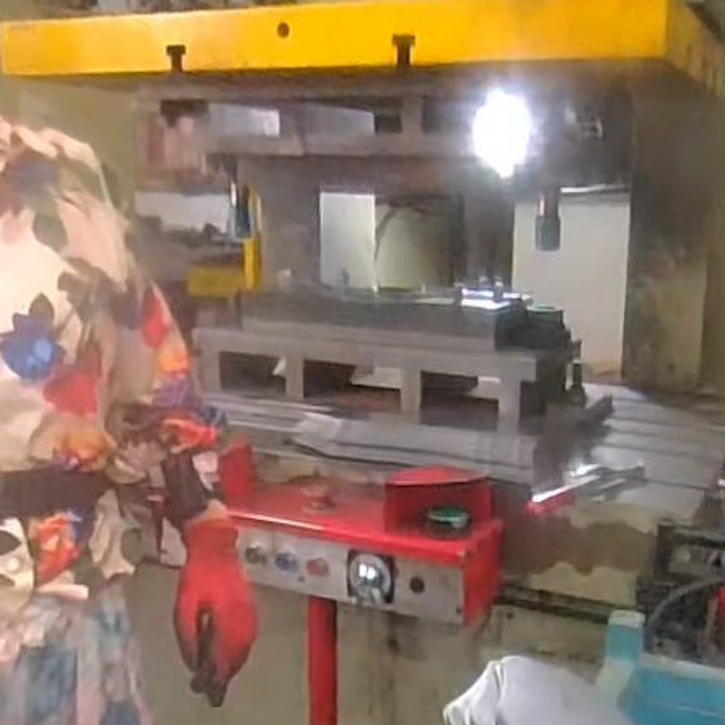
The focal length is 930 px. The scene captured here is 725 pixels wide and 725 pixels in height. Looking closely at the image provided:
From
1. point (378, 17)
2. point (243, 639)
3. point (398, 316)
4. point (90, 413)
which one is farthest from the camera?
point (398, 316)

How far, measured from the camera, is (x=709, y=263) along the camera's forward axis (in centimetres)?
189.5

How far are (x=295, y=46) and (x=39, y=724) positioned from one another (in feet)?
3.40

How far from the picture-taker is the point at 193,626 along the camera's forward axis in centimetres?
93.4

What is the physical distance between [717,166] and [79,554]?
1.49 metres

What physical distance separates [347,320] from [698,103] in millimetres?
811

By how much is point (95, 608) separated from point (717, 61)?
1428 mm

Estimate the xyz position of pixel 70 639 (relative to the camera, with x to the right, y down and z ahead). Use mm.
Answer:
(-253, 246, 838)

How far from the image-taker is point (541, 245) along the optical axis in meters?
1.67

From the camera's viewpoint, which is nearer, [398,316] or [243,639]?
[243,639]

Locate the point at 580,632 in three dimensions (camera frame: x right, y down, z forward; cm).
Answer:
(32.3, 39.9, 131.4)

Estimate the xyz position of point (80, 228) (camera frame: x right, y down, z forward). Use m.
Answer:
(-0.252, -0.119, 0.892)

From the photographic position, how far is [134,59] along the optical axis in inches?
61.73

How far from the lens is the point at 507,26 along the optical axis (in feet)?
4.30

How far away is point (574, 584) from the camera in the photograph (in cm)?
131.1

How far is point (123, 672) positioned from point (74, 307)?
354 mm

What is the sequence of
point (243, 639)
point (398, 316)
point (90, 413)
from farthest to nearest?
point (398, 316) → point (243, 639) → point (90, 413)

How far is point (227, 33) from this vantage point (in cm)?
148.8

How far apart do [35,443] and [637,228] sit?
57.52 inches

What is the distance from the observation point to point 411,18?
1.36 m

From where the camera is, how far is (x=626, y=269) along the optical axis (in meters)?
1.96

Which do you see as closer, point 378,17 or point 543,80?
point 378,17
